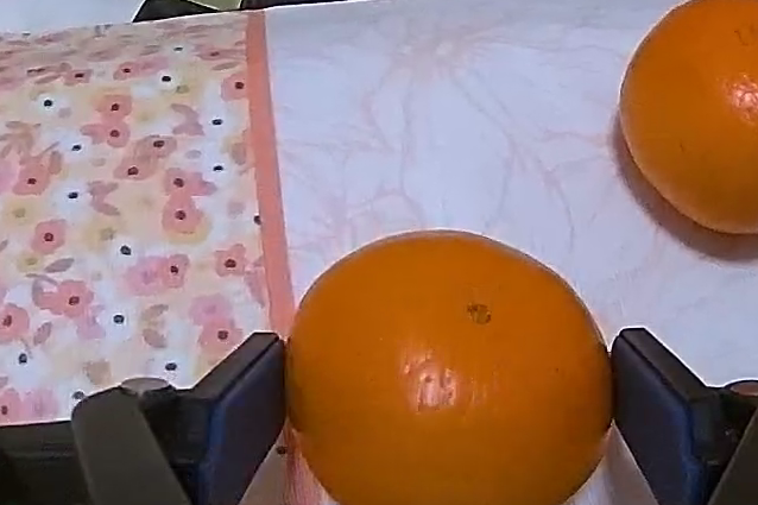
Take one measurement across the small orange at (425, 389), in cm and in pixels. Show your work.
True size ≈ 5.3 cm
Opposite edges: (286, 389), (611, 389)
Apparent size = 611 - 286 = 325 px
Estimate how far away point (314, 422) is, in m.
0.137
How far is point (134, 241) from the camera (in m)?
0.192
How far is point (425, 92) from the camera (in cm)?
22.3
